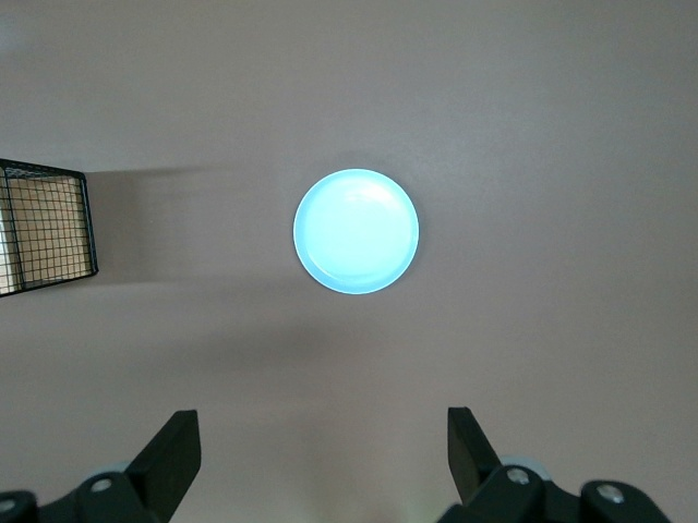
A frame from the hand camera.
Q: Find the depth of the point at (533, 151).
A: 62.1 cm
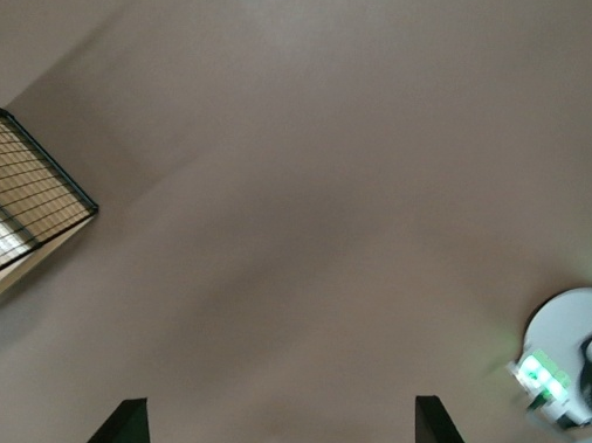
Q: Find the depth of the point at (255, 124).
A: 55.8 cm
